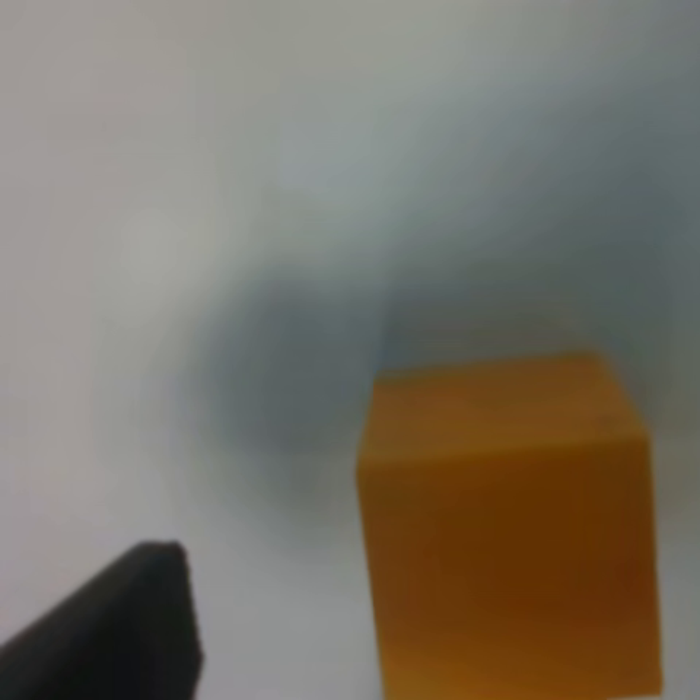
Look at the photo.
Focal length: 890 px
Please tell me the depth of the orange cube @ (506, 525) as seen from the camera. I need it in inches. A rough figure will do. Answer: 5
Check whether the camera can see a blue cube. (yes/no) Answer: No.
